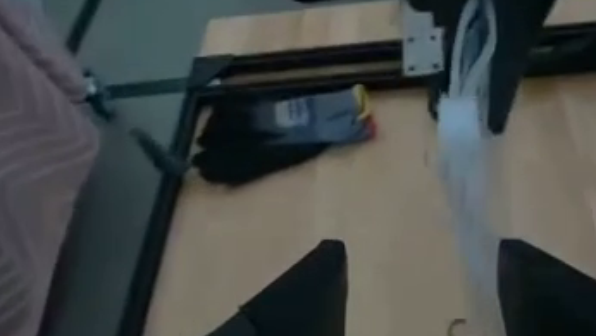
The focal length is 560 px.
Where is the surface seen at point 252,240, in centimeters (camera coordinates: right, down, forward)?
(-4.9, 8.1, 63.7)

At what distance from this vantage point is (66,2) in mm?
2440

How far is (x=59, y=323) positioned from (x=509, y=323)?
1.495m

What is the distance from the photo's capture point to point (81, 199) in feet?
5.446

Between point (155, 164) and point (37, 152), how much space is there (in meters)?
0.753

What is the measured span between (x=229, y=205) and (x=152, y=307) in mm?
139

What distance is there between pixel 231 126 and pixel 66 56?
100.2 cm

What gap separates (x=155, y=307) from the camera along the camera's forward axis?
61.7cm

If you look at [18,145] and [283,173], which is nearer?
[283,173]

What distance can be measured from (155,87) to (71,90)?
18.22 inches

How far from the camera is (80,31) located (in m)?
2.277

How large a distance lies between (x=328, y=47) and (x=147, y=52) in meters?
1.479

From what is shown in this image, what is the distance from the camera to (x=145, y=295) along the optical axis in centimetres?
61.8

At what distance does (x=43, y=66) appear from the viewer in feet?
4.673

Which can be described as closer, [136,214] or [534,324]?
[534,324]

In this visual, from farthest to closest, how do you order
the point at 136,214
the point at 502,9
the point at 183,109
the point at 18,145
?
the point at 136,214 > the point at 18,145 > the point at 183,109 > the point at 502,9

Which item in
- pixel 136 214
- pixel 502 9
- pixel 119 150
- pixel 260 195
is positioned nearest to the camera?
pixel 502 9

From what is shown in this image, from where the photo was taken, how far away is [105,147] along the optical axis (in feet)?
5.902

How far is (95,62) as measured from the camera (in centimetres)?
214.0

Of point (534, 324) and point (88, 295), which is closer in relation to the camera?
point (534, 324)

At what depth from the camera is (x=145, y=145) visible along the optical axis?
2.402 feet

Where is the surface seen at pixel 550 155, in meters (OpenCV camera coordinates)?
(0.287, -0.014, 0.601)

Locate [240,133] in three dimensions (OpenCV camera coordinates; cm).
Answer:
(-6.9, -4.3, 70.9)
